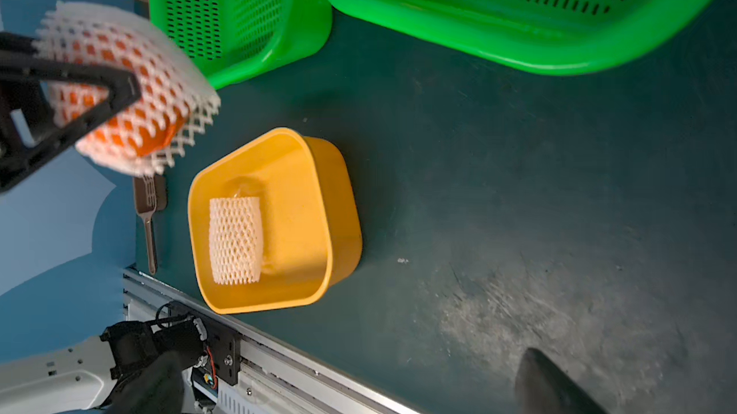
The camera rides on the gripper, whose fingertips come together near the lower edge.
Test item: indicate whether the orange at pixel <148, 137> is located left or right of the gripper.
Left, judging by the image.
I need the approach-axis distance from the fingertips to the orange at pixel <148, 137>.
148 millimetres along the approach axis.
